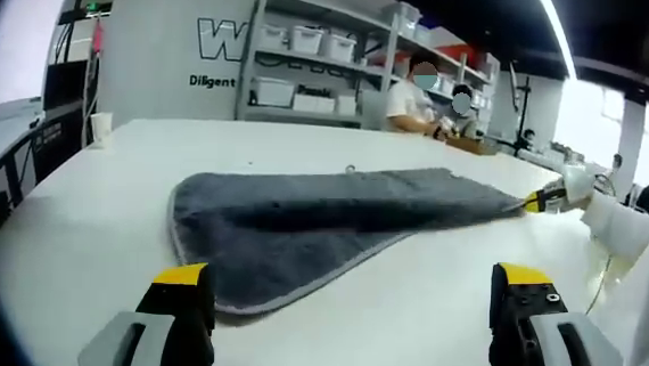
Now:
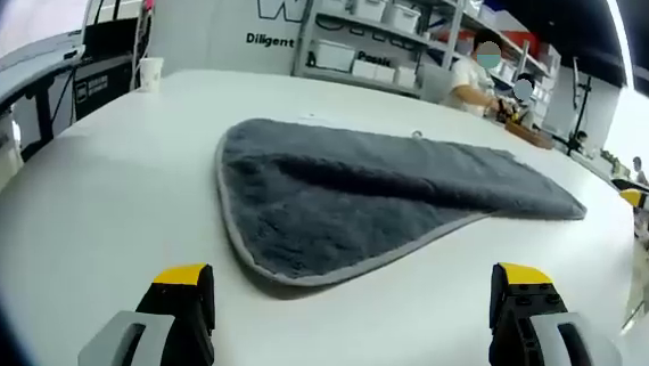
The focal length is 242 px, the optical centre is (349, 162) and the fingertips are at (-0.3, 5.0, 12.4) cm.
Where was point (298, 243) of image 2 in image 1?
[242, 280]
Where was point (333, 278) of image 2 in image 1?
[272, 306]
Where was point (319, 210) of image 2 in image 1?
[258, 252]
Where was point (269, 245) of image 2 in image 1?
[218, 286]
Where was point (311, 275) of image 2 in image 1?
[254, 305]
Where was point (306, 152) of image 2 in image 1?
[246, 201]
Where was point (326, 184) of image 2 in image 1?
[264, 228]
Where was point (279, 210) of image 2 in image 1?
[225, 255]
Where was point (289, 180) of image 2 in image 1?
[232, 228]
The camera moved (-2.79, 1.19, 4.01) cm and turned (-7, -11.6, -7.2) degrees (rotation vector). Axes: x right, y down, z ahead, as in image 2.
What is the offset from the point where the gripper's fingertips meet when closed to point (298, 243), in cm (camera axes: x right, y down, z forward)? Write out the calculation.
Match in image 1: (242, 280)
Lens distortion: too large to triangulate
Depth by eye ≈ 15.7 cm
Right of the camera ≈ -3.5 cm
Down from the camera ≈ 5.6 cm
From the fingertips = (right, down, depth) - fingertips = (-3.5, 5.6, 15.7) - (-0.3, 5.0, 12.4) = (-3.2, 0.6, 3.3) cm
Is that point where the fingertips would close? no
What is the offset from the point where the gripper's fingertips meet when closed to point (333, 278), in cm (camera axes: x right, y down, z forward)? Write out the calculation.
Match in image 1: (272, 306)
Lens distortion: too large to triangulate
Depth by eye ≈ 13.9 cm
Right of the camera ≈ -1.1 cm
Down from the camera ≈ 7.3 cm
From the fingertips = (right, down, depth) - fingertips = (-1.1, 7.3, 13.9) - (-0.3, 5.0, 12.4) = (-0.8, 2.3, 1.5) cm
Is that point where the fingertips would close? no
